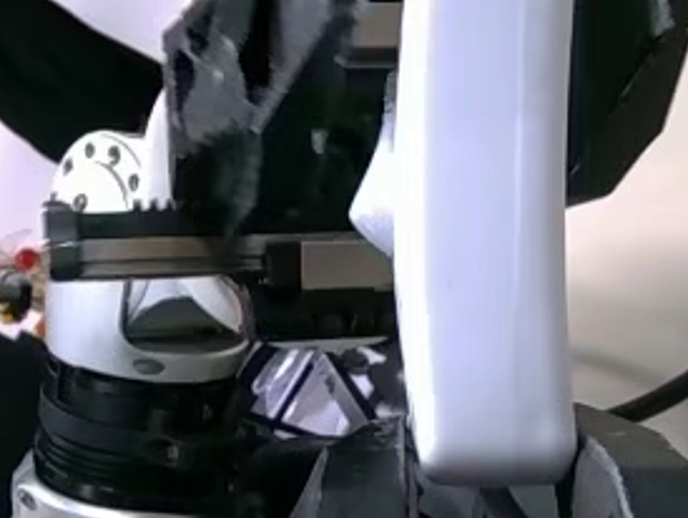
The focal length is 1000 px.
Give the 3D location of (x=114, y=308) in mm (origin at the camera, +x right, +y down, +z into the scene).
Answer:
(-63, 14, 276)

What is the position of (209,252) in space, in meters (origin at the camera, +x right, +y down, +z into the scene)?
(-0.025, -0.001, 0.190)

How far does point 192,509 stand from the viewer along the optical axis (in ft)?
0.967

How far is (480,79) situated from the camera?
0.273 ft

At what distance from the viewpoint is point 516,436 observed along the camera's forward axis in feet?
0.261

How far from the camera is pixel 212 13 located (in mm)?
148

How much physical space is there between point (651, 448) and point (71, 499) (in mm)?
243

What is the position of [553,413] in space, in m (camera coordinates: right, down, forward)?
(0.017, 0.013, 0.080)

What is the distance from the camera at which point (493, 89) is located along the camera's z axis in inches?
3.27

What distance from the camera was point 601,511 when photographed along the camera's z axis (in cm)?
7.4

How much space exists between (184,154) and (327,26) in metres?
0.061

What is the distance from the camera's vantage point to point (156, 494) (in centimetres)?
29.1

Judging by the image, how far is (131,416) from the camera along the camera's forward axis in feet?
0.933

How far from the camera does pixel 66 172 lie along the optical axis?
0.290 meters
